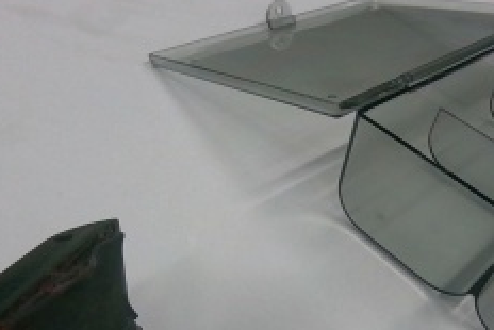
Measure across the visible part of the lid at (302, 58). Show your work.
Actual span ≈ 15.3 cm
Opposite edges: (156, 65), (486, 50)
Apparent span = sqrt((486 - 156)^2 + (65 - 50)^2) = 330 px
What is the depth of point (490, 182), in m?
0.207
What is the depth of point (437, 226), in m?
0.146
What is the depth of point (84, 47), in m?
0.231
